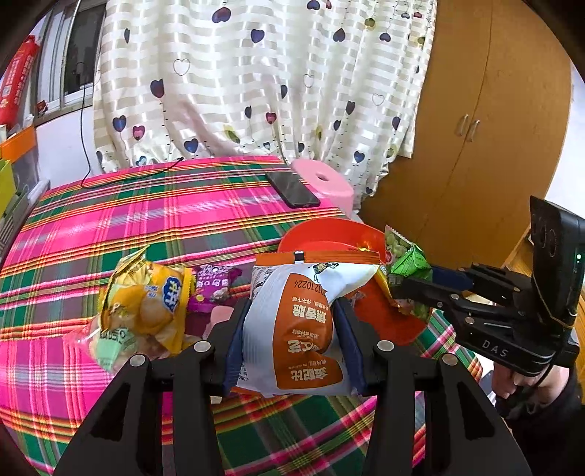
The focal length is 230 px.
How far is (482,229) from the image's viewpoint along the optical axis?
64.3cm

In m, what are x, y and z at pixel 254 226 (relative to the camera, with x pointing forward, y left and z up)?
(0.380, 0.062, 0.032)

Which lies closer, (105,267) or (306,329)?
(306,329)

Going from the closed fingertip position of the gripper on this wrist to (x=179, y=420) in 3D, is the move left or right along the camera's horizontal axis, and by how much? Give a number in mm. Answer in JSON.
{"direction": "left", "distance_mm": 30}

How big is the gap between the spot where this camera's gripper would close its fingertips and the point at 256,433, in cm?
14.1

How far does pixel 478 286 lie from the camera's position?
0.485 ft

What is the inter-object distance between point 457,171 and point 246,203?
83.4 cm

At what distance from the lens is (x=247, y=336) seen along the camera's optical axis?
0.091 m

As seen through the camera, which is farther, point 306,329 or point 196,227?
point 196,227

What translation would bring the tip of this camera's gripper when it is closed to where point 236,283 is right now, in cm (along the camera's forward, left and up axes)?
(15.1, 6.9, -1.4)

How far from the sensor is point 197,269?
0.262 meters

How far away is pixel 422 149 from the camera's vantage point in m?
0.805

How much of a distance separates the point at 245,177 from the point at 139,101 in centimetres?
42.4

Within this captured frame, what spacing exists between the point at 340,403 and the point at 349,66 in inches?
35.81

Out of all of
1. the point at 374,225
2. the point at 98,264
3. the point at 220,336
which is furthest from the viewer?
the point at 374,225

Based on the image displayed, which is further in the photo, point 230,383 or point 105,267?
point 105,267

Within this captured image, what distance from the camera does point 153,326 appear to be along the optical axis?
0.164 meters

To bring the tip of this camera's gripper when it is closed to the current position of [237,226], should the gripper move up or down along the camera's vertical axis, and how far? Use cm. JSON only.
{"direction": "up", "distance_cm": 6.8}

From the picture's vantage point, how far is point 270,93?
623 mm

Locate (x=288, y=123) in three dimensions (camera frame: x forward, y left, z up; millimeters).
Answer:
(740, 9, 447)

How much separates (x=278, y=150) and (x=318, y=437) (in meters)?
0.847

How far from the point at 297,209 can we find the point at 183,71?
0.475 m

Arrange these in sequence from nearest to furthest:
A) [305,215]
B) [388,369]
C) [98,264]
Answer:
1. [388,369]
2. [98,264]
3. [305,215]

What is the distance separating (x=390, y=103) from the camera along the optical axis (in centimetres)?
71.0

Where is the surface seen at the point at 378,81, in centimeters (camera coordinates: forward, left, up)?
(65.6, -34.4, 63.9)

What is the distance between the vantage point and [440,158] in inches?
29.29

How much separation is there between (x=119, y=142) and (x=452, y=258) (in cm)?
127.6
